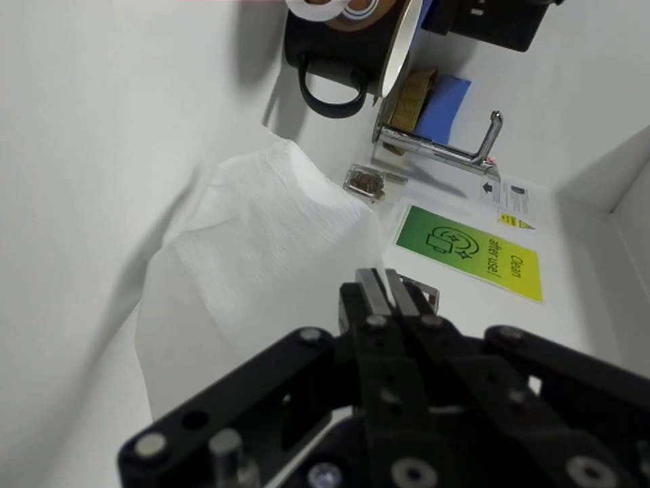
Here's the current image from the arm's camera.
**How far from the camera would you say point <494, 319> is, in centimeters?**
Roughly 81.9 centimeters.

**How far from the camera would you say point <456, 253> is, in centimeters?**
Roughly 96.6 centimeters.

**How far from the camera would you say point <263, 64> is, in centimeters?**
Roughly 36.0 centimeters.

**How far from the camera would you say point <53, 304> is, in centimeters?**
Roughly 22.7 centimeters.

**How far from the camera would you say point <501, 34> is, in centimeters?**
Roughly 98.0 centimeters.

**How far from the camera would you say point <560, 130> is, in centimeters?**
Roughly 130.7 centimeters.

